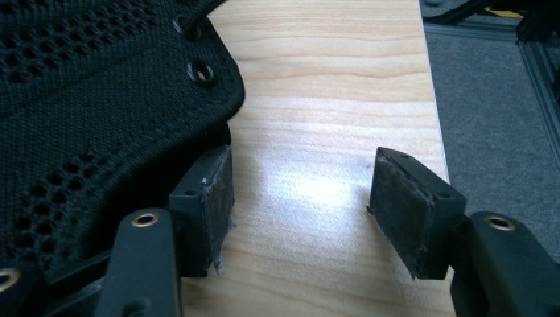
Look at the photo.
[request] I'm wondering how far the surface at column 258, row 156 is from the surface at column 242, row 223. Answer in centimeters. Round it.
[reply] About 3 centimetres.
[request] Does the surface at column 258, row 156 or the surface at column 181, row 13 sit farther from the camera?
[reply] The surface at column 258, row 156, it's more distant.
[request] What distance separates the surface at column 346, row 205 from the camera (centimeters)? Round it.
[reply] Somewhere near 12 centimetres.
